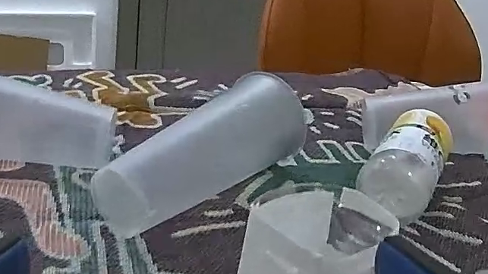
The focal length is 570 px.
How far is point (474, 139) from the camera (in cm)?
54.0
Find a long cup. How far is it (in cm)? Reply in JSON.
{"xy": [250, 126], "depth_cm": 45.3}
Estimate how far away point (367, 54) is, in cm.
106.5
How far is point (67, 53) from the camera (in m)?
1.888
